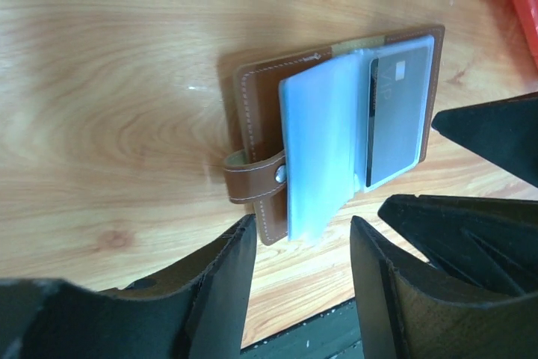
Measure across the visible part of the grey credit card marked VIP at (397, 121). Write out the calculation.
Actual span ~ 8.4 cm
Endpoints: (395, 172), (400, 52)
Span in pixels = sqrt((400 - 395)**2 + (172 - 52)**2) = 120 px
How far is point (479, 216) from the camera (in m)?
0.117
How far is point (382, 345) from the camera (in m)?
0.086
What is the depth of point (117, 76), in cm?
12.3
